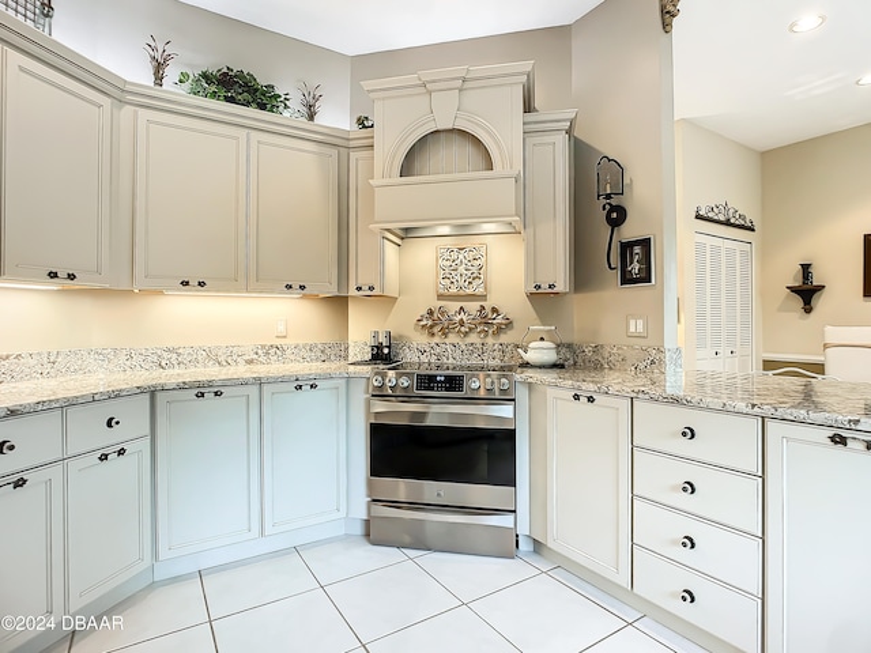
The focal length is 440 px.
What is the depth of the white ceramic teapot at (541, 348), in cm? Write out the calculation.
Edges: (517, 347), (559, 347)
True size ≈ 25.4 cm
Size in the image = 559 - 517 = 42 px
Distance from the camera = focal length · true size / size in the image = 440 · 25.4 / 42 = 266.1 cm
